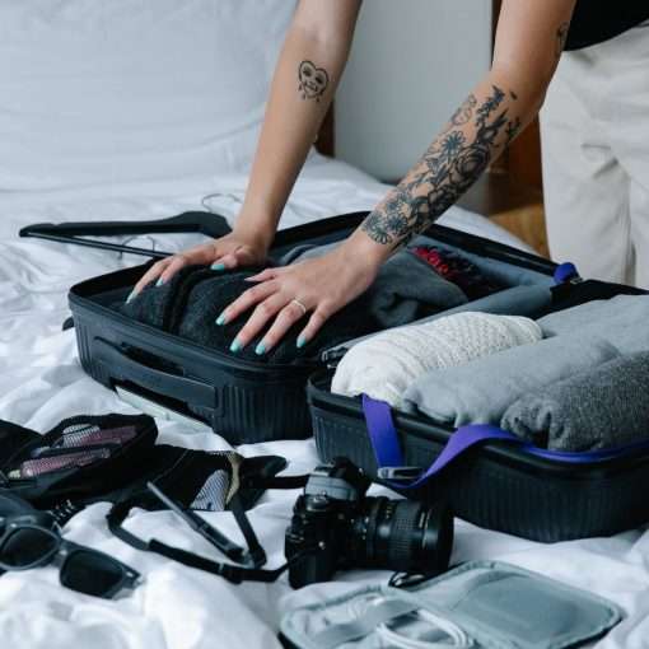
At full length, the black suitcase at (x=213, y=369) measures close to 57 centimetres.
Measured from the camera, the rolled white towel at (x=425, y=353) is 191 centimetres away.
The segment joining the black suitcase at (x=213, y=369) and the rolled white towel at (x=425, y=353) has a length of 27 centimetres.
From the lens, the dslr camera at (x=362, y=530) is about 173 centimetres away.
